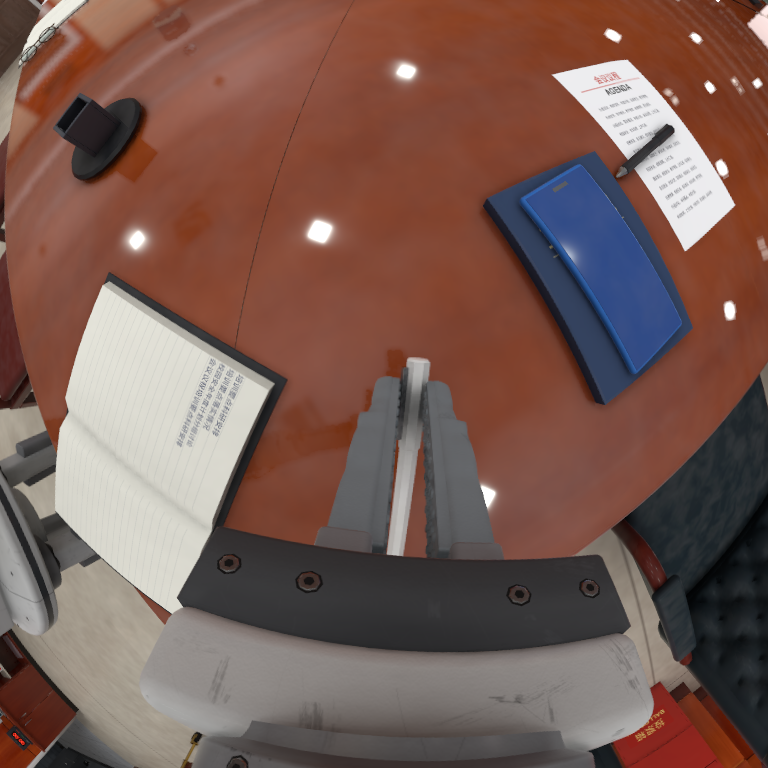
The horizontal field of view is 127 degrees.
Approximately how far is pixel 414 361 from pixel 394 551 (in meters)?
0.11

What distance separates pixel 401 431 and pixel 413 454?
1.3cm

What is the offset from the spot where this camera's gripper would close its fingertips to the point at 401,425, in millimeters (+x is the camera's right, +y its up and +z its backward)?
(-5, -15, 2)

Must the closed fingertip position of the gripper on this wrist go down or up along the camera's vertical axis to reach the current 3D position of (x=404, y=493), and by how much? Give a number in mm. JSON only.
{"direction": "down", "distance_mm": 51}

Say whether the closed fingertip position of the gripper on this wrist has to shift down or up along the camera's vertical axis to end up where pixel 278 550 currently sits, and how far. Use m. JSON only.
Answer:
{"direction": "down", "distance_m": 0.026}

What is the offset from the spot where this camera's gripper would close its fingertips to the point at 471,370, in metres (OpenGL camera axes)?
(0.046, 0.014, -0.063)

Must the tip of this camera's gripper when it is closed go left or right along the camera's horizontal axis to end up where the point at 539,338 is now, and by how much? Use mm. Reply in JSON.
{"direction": "right", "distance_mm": 97}

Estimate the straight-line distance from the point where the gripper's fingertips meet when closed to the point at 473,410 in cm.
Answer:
8.2

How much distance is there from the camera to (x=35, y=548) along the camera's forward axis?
264 mm

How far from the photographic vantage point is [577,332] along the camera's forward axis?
212 mm

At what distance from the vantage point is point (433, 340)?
0.23m

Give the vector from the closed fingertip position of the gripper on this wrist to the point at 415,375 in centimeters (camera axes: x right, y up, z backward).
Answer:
(0.1, 0.9, 0.9)

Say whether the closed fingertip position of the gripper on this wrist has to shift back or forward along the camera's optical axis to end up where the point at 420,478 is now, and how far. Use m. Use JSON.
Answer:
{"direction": "forward", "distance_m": 0.070}

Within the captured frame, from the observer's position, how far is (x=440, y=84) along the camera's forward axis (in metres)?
0.21

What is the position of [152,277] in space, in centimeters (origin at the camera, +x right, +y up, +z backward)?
(-19.4, 8.9, -23.4)

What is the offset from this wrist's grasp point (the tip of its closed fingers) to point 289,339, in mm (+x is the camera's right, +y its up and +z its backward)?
(-79, 36, -66)

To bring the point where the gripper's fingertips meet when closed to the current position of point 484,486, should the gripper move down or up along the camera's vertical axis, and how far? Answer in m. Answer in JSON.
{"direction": "down", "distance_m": 0.069}

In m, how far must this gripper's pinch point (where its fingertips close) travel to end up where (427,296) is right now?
0.09

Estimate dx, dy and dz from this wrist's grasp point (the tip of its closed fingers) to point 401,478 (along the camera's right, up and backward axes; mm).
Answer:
(-5, -43, -3)
